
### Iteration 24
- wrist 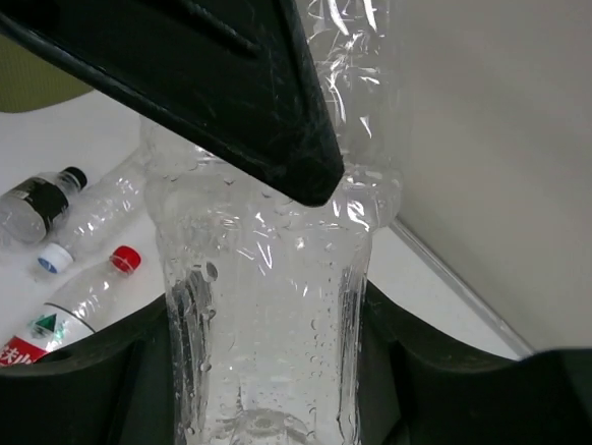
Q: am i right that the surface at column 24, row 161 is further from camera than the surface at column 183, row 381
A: yes
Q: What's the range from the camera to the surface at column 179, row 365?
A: roughly 4.2 inches
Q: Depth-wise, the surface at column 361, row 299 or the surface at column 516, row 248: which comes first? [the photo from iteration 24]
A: the surface at column 361, row 299

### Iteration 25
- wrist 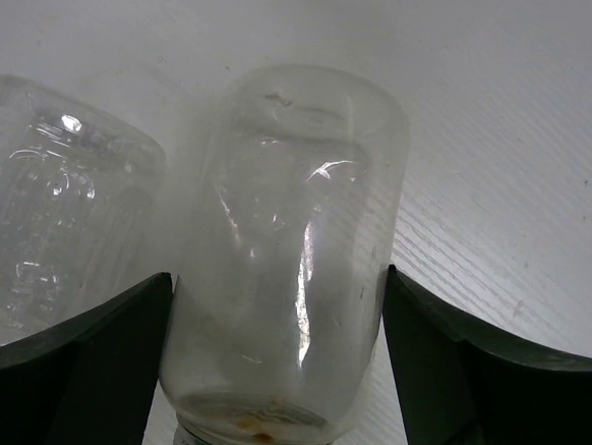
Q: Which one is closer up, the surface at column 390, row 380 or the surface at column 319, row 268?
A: the surface at column 319, row 268
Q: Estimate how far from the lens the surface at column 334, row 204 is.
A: roughly 6.0 inches
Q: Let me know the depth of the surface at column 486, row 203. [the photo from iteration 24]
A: roughly 24.7 inches
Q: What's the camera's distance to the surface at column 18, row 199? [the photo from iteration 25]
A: roughly 6.8 inches
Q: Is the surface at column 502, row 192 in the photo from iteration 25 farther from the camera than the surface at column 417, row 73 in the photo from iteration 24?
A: no
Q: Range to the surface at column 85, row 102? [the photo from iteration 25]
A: roughly 7.0 inches
